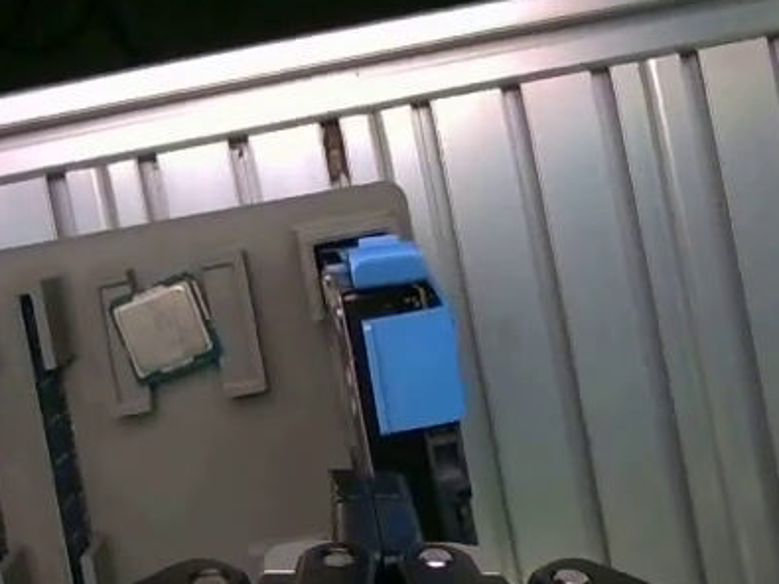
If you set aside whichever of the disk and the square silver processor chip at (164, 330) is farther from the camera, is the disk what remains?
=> Yes
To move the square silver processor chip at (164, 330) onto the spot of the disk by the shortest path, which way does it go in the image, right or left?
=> Right
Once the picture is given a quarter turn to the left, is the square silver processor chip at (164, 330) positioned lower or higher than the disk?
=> Lower
